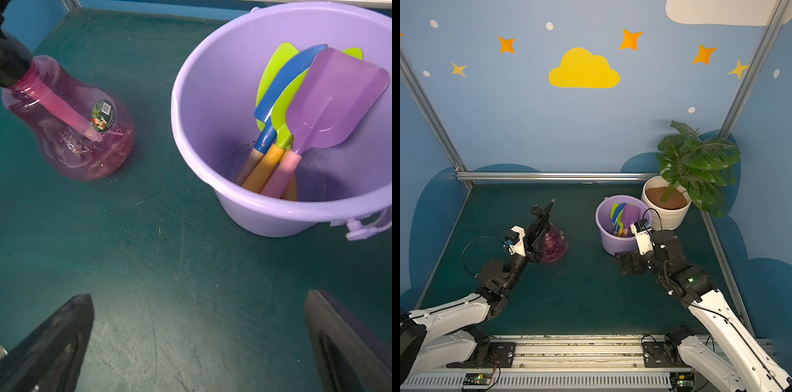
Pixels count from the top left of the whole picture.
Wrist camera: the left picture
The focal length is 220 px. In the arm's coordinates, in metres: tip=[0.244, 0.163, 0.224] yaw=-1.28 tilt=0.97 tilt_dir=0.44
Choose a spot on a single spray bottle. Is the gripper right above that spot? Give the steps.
Single spray bottle: pixel (78, 135)
Spot straight below the gripper: (227, 314)
Offset right in the image: about -0.193 m
Offset up in the image: about 0.210 m
Image right, in the arm's axes = (cos(yaw), sin(yaw)) = (cos(-1.28), sin(-1.28)) = (0.287, -0.958)
Image up, in the arm's axes = (-sin(yaw), cos(yaw)) = (0.958, 0.287)
Move = offset right * image right + offset up * image up = -0.193 * (0.287, -0.958) + 0.210 * (0.958, 0.287) = (0.146, 0.245) m
New position = tip + move = (0.244, 0.163) + (0.146, 0.245) = (0.390, 0.408) m
Length of the move = sqrt(0.146^2 + 0.245^2) = 0.285 m
Lined up (within 0.02 m)? 0.285 >= 0.02, so no
